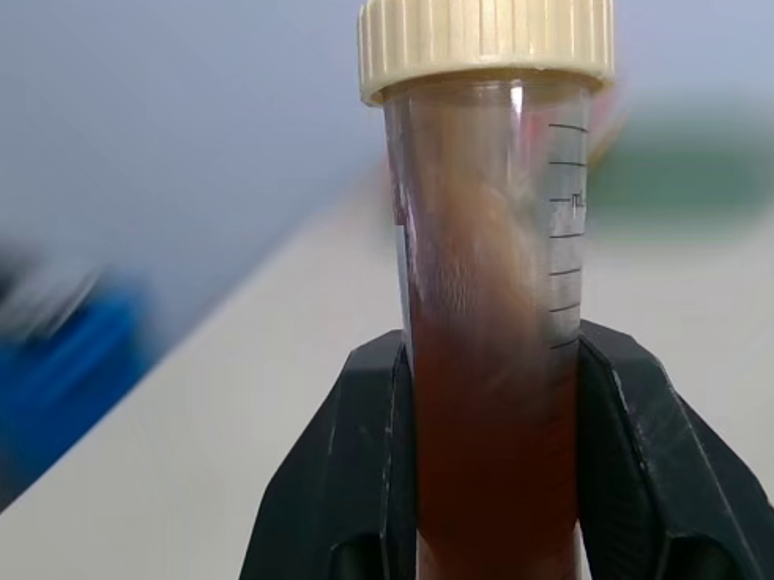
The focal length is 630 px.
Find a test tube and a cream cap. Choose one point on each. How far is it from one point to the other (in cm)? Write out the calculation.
Test tube: pixel (486, 60), depth ~ 6.8 cm
Cream cap: pixel (476, 16), depth ~ 6.7 cm
Difference across the image ~ 0.5 cm
Depth difference = 6.8 - 6.7 = 0.1 cm
Distance = sqrt(difference across the image**2 + depth difference**2) = sqrt(0.5**2 + 0.1**2) = 0.5 cm
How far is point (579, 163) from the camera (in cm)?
7.7
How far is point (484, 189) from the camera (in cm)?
7.3
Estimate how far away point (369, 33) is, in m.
0.074
